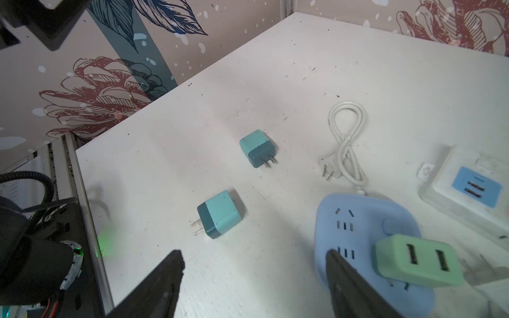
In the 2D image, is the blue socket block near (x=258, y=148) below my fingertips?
no
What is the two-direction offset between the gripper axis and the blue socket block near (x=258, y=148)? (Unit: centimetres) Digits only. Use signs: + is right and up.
1.1, -2.4
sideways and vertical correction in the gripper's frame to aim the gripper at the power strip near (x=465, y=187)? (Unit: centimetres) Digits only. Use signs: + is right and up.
23.0, -2.7
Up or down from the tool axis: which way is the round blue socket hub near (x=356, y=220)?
down
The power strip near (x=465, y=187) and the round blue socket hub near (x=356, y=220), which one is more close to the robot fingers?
round blue socket hub
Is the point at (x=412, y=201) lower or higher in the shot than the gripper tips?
higher
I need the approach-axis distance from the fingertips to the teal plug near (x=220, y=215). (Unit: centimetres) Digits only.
10.6
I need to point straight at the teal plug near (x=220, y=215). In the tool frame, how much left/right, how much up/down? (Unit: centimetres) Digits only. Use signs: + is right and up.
-3.9, -7.4
